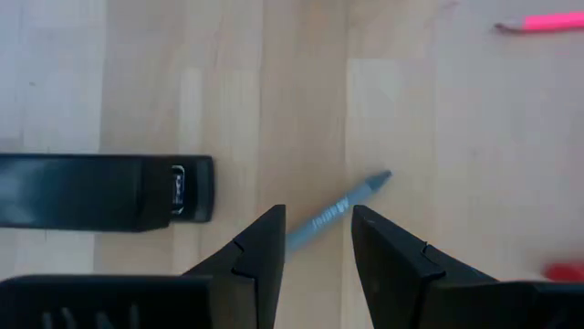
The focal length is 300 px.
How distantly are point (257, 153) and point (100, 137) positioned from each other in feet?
0.303

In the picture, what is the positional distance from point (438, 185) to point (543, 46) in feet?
0.310

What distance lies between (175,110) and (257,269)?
133 mm

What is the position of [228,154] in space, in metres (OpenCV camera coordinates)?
(-0.037, -0.007, 0.165)

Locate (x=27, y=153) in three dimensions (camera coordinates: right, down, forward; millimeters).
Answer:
(-108, -5, 118)

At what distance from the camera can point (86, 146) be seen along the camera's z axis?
17.0cm

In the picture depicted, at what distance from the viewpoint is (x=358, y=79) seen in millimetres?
163

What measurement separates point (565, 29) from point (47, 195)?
259 millimetres

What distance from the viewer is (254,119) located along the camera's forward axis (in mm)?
165

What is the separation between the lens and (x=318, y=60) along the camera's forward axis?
16.4cm

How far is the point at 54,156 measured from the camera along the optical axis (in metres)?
0.116

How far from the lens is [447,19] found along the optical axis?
16.1 centimetres

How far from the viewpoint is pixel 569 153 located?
15.5cm

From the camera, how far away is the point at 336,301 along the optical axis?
15.9 centimetres

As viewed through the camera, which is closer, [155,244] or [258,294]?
[258,294]

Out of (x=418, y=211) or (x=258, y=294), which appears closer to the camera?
(x=258, y=294)

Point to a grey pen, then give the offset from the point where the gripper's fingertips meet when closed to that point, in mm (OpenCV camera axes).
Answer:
[337, 212], offset (13, 5, 50)
